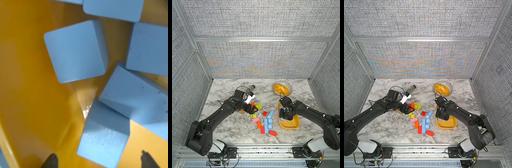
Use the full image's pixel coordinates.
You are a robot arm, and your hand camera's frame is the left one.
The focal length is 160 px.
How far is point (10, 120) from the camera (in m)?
0.075
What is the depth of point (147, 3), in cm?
10.6
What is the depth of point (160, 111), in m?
0.110
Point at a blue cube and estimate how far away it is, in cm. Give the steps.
Position in the image: (103, 134)
Edges: (84, 126), (126, 144)
Size in pixels = sqrt((126 - 84)^2 + (144 - 126)^2) = 46 px
Physical size ≈ 3.0 cm
Depth = focal length * physical size / size in pixels = 160 * 3.0 / 46 = 10.4 cm
